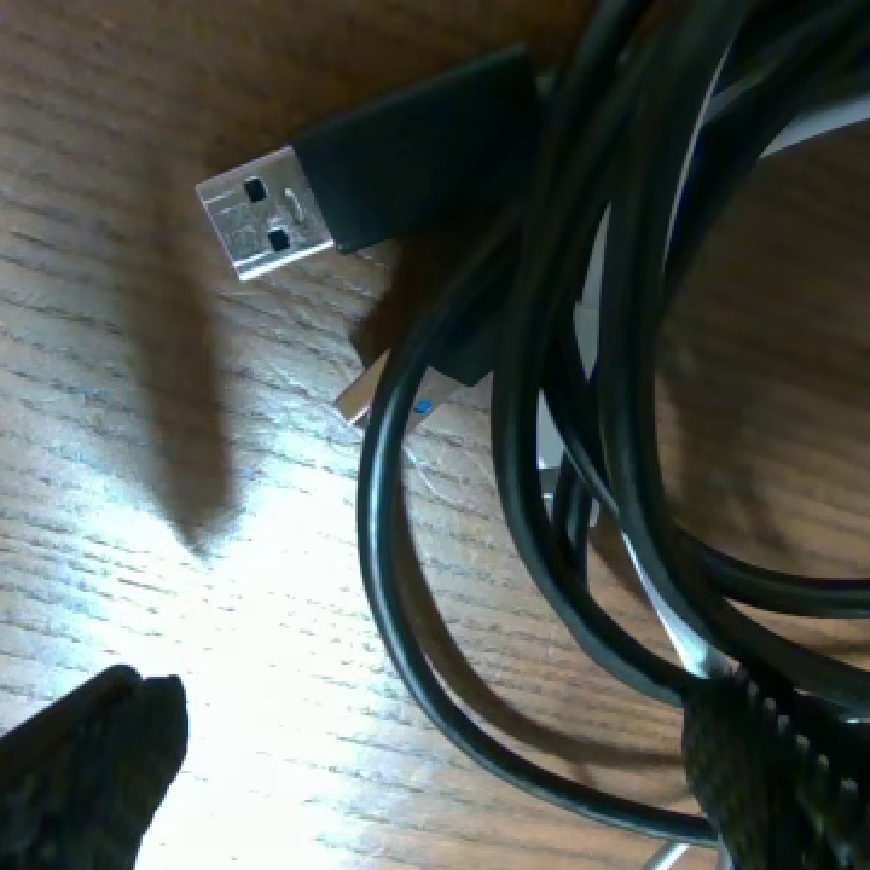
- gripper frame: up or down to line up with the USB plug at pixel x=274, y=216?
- up
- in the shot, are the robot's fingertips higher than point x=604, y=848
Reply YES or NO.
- YES
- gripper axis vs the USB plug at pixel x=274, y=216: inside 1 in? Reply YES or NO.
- NO
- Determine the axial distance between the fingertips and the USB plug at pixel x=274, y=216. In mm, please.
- 24 mm
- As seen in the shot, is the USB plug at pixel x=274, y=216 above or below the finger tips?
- above
